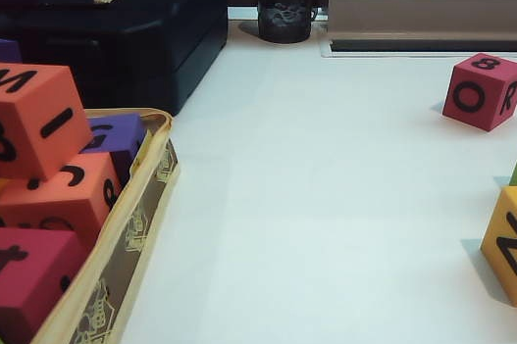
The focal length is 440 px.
Prompt: If the goal is to get the magenta block located at column 487, row 81 farther from the photo's vertical midline, should I tap its right or left side?
A: left
B: right
Response: A

Prompt: A puck slides from the magenta block located at column 487, row 81 horizontally toward the left border of the image. Will it go over the image's central vertical line?
A: yes
B: no
Response: A

